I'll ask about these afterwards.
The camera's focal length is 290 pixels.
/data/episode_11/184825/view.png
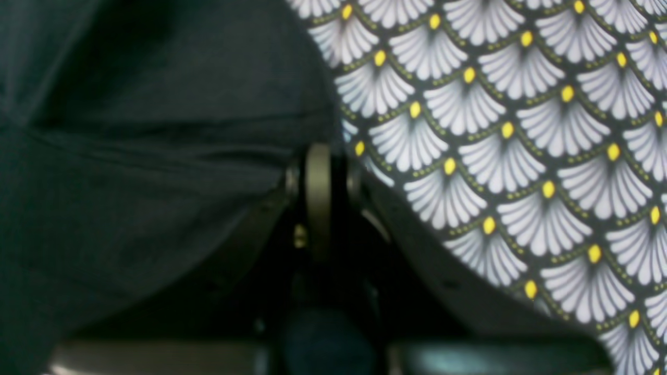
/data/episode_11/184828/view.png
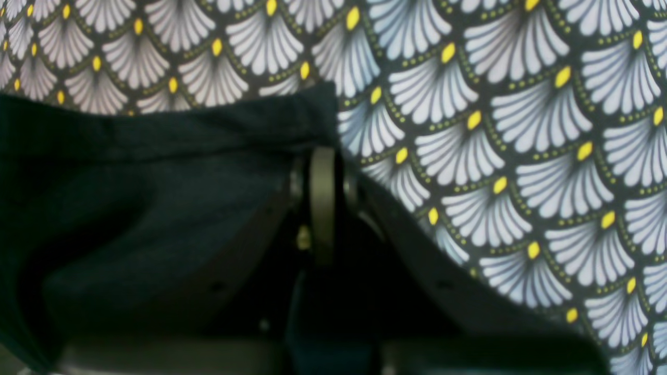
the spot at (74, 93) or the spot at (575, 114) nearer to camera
the spot at (575, 114)

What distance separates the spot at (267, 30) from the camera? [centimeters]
about 13.9 centimetres

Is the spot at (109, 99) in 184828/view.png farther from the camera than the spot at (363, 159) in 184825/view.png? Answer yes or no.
yes

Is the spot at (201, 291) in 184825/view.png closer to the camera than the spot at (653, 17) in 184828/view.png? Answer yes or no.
yes

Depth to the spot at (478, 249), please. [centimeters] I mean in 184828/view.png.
about 13.6 centimetres

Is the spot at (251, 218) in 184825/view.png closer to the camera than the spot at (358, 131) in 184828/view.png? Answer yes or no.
yes

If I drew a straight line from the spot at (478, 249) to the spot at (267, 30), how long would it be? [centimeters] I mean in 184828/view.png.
about 14.7 centimetres

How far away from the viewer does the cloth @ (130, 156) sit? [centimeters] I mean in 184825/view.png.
about 11.9 centimetres

